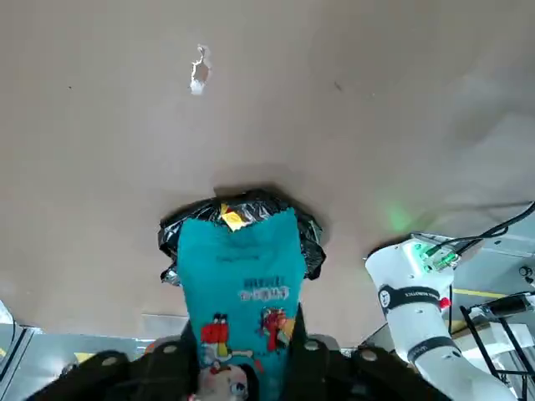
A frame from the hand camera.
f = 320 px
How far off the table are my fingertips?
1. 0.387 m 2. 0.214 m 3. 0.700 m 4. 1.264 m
1.
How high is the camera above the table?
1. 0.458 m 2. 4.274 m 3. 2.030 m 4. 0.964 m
1.
